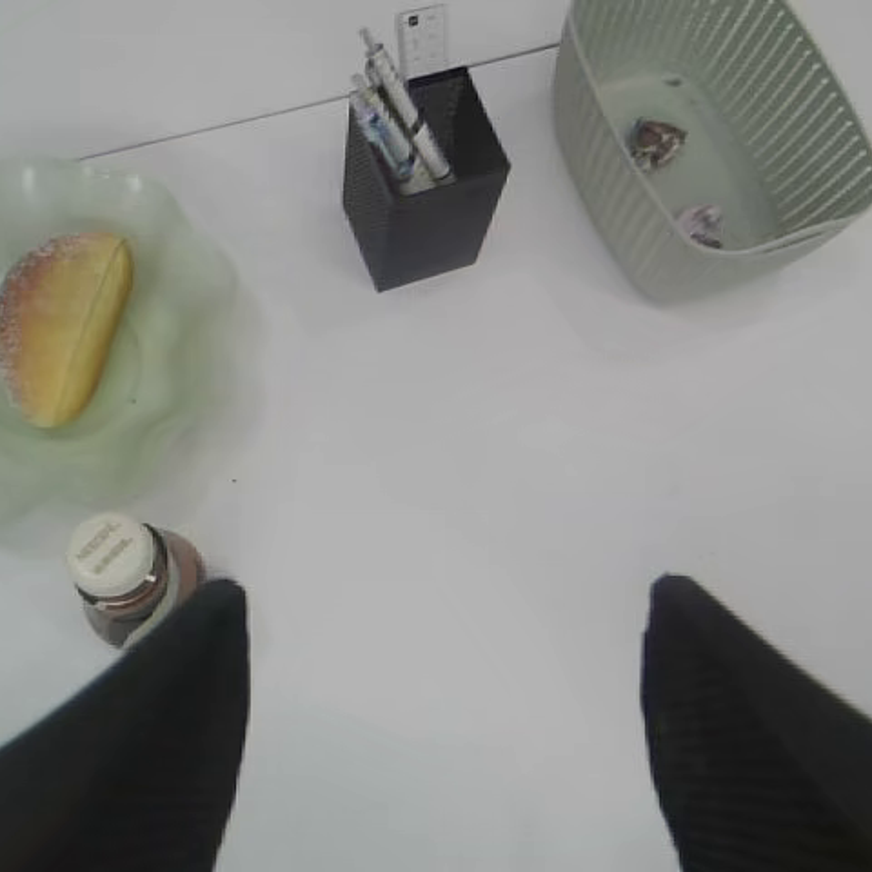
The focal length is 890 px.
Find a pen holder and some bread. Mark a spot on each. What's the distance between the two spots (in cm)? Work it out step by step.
Pen holder: at (415, 237), depth ~ 52.7 cm
Bread: at (62, 295), depth ~ 48.8 cm
Gap across the image ~ 19.5 cm
Depth gap = 52.7 - 48.8 = 3.9 cm
Distance = sqrt(gap across the image**2 + depth gap**2) = sqrt(19.5**2 + 3.9**2) = 19.9 cm
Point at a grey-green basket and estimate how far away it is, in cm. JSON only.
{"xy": [733, 71], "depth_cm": 64.1}
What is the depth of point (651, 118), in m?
0.658
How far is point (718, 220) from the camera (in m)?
0.613
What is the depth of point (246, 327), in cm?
56.2
